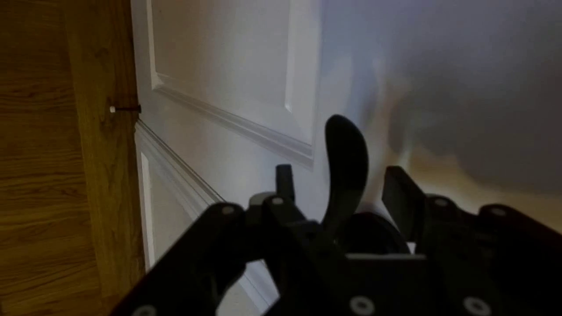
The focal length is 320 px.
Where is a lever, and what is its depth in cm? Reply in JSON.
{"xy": [346, 162], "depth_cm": 16.9}
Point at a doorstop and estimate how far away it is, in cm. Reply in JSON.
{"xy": [124, 109], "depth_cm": 106.2}
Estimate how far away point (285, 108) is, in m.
0.308
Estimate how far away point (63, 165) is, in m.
1.005
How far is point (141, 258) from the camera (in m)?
1.234
